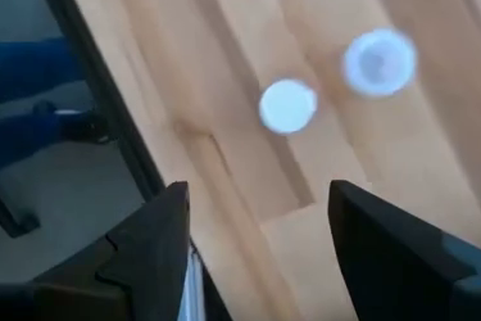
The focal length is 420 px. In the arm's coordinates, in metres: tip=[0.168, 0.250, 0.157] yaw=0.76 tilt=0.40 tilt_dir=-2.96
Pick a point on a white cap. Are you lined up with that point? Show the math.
White cap: at (287, 105)
Where the gripper would land: (330, 119)
Gap right in the picture ≈ -0.015 m
Gap up in the picture ≈ 0.014 m
Picture right, in the arm's axes = (cos(yaw), sin(yaw)) = (cos(0.76), sin(0.76)) = (0.725, 0.689)
Picture up, in the arm's axes = (-sin(yaw), cos(yaw)) = (-0.689, 0.725)
Move = gap right * picture right + gap up * picture up = -0.015 * (0.725, 0.689) + 0.014 * (-0.689, 0.725) = (-0.021, 0.000) m
New position = tip + move = (0.168, 0.250) + (-0.021, 0.000) = (0.147, 0.250) m
Length of the move = sqrt((-0.021)^2 + 0.000^2) = 0.021 m
Lined up (within 0.02 m)? 0.021 >= 0.02, so no
